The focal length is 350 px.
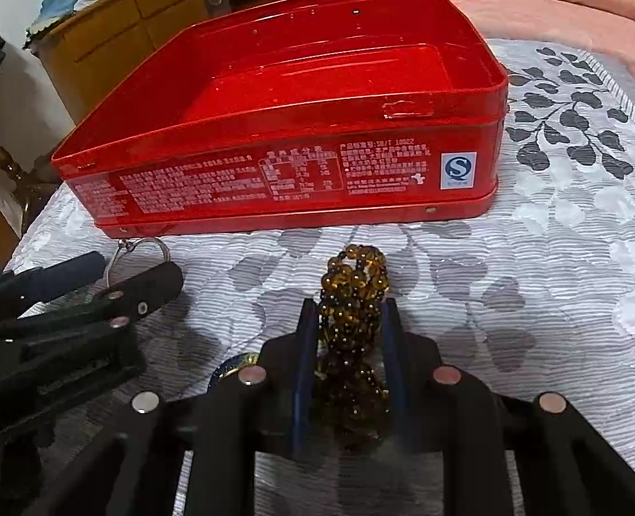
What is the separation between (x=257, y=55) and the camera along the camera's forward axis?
1.016 ft

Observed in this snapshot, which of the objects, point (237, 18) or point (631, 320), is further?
point (237, 18)

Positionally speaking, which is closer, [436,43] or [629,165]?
[629,165]

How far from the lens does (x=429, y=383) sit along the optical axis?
0.255 ft

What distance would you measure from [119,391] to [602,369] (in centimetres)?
20.8

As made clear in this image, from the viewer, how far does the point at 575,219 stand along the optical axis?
5.42 inches

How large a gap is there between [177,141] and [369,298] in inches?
4.06

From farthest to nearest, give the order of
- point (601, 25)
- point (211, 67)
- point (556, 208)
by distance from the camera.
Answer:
point (601, 25) → point (211, 67) → point (556, 208)

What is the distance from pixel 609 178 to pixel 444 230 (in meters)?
0.111

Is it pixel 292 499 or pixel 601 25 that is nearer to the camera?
pixel 292 499

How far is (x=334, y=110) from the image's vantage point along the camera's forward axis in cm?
11.9

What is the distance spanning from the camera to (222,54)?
0.311m

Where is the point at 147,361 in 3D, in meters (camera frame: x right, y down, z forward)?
(-0.082, 0.050, 0.150)

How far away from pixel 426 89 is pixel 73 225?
298 mm

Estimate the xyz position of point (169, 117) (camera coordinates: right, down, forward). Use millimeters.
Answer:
(-135, -122, 277)

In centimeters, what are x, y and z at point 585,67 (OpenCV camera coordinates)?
(24.4, -17.0, 21.6)

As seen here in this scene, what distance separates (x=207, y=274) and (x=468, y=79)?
0.185m

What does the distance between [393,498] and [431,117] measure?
0.135 m

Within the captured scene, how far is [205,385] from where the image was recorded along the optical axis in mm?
136

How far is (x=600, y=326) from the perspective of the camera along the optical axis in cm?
10.7

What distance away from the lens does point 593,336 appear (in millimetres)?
106

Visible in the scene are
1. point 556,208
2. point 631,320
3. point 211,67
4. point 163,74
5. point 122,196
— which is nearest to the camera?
point 631,320

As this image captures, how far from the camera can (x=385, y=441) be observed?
4.27 inches
